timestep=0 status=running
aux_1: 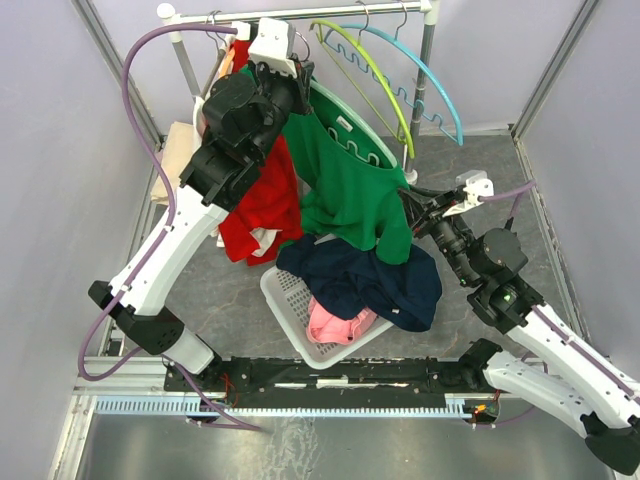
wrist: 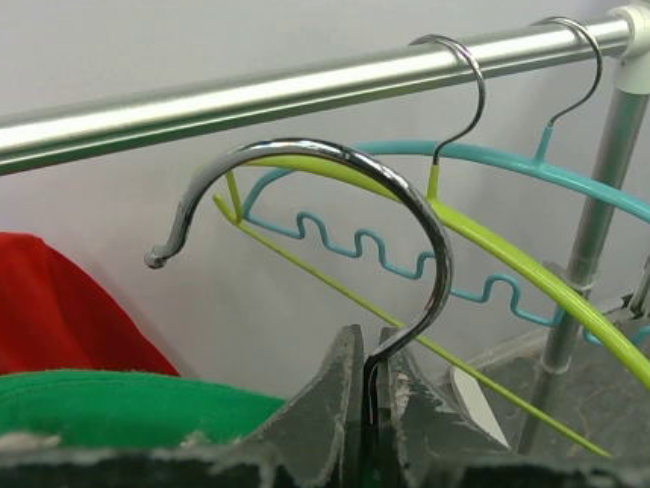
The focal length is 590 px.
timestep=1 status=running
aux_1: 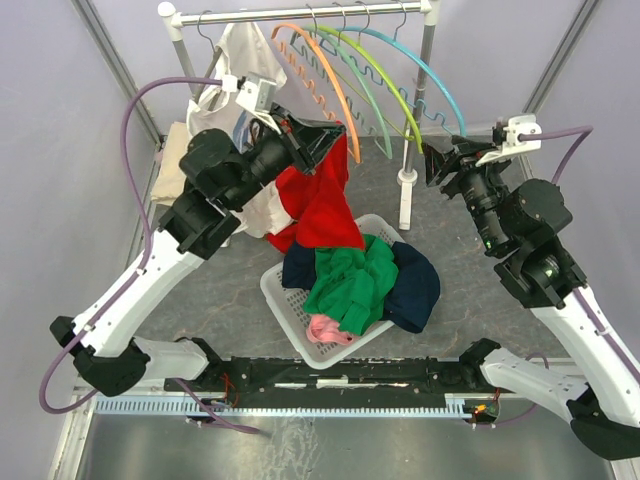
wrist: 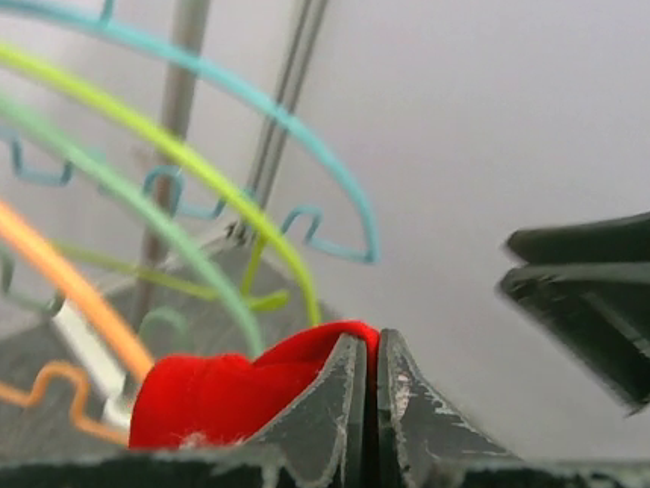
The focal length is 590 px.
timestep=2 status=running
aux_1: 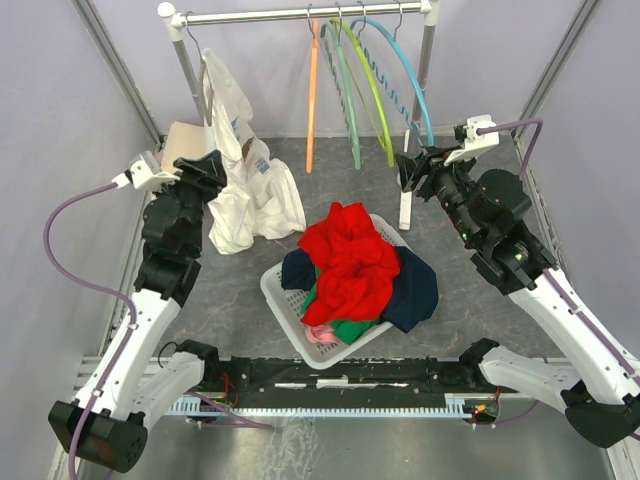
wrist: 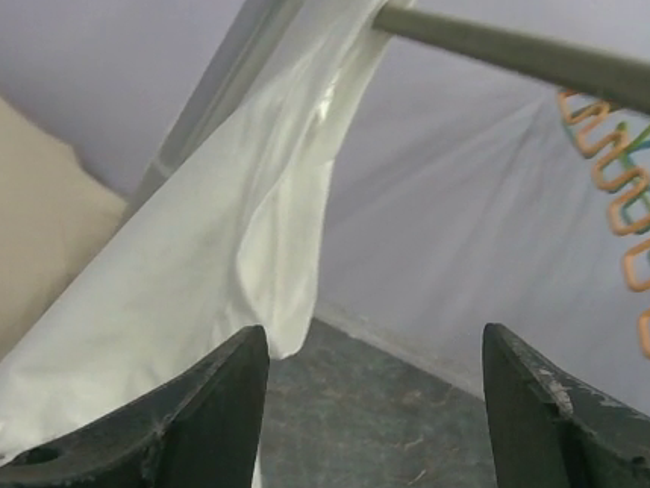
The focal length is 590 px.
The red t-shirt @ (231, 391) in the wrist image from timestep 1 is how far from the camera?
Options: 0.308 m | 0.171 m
0.171 m
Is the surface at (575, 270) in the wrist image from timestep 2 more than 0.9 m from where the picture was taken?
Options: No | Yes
No
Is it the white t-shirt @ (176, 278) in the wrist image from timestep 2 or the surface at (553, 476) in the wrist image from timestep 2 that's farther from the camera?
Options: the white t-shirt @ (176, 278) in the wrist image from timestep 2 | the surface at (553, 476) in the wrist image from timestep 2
the white t-shirt @ (176, 278) in the wrist image from timestep 2
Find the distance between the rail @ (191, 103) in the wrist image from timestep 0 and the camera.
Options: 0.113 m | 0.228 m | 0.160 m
0.228 m
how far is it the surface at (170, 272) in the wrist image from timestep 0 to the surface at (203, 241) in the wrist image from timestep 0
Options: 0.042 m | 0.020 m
0.042 m
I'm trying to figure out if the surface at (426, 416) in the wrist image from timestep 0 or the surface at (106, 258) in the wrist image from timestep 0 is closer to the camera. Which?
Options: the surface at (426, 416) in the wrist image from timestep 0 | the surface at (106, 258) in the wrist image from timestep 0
the surface at (426, 416) in the wrist image from timestep 0
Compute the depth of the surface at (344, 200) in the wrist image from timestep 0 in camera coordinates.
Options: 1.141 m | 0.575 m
0.575 m
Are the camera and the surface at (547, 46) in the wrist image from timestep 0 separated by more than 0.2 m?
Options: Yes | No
Yes
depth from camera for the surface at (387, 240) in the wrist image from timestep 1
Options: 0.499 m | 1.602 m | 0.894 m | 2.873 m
0.894 m
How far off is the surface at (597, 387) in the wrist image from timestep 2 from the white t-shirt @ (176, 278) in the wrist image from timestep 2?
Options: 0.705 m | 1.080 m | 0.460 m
0.705 m
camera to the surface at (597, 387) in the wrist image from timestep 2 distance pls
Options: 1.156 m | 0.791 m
0.791 m
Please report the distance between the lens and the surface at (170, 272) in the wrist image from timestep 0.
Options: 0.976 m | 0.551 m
0.551 m
